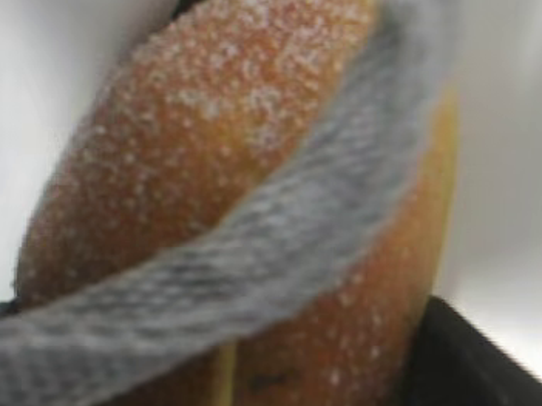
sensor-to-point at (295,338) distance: 94 mm
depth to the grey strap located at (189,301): 91 mm
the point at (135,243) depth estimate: 93 mm
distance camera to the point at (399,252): 99 mm
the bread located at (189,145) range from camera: 92 mm
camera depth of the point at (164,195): 92 mm
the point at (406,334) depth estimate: 103 mm
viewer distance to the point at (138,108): 96 mm
